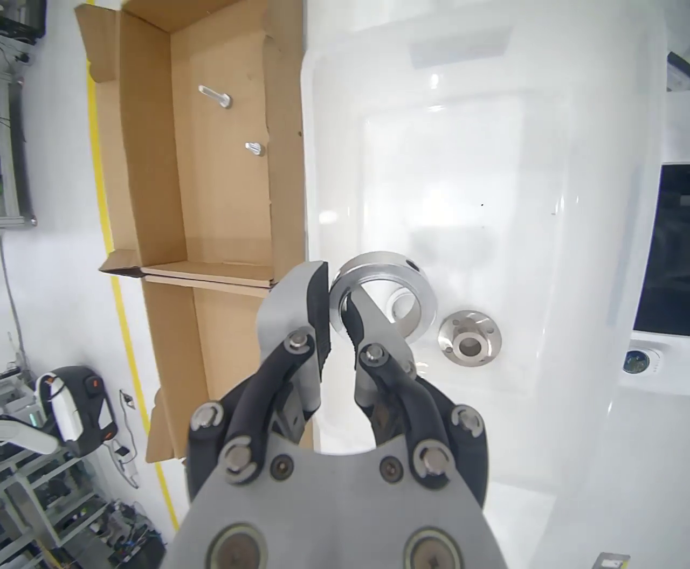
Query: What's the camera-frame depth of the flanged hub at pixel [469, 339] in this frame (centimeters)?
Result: 23.2 cm.
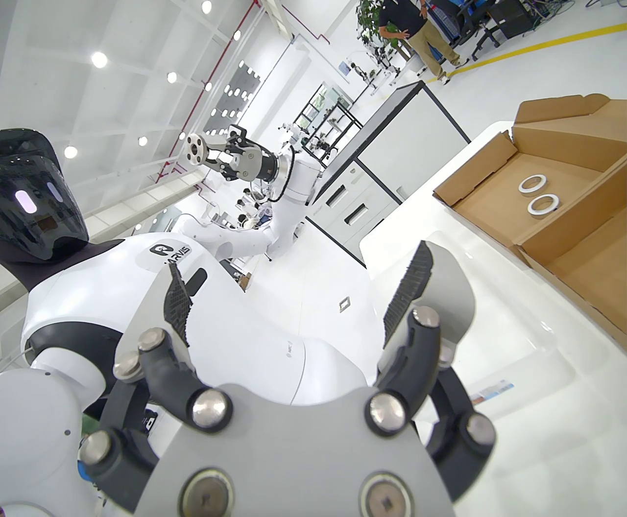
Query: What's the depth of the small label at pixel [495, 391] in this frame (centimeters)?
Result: 30.3 cm.
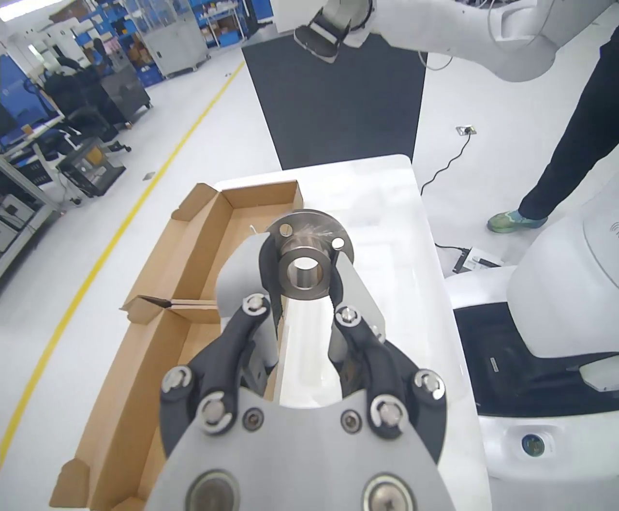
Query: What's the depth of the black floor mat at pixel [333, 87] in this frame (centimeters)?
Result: 98.1 cm.
